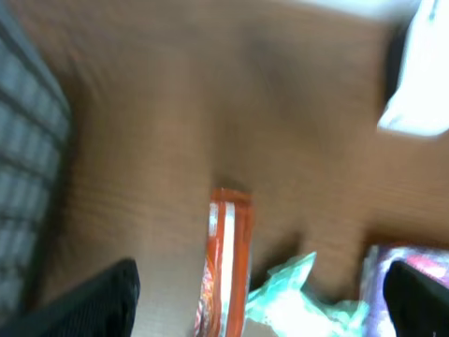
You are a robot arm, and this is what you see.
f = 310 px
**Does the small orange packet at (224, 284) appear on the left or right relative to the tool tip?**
For the small orange packet at (224, 284), it's left.

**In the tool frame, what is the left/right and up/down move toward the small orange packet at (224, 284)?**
Go 0.032 m left and 0.149 m down.

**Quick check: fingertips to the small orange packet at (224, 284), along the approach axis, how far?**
I'd say 0.136 m.

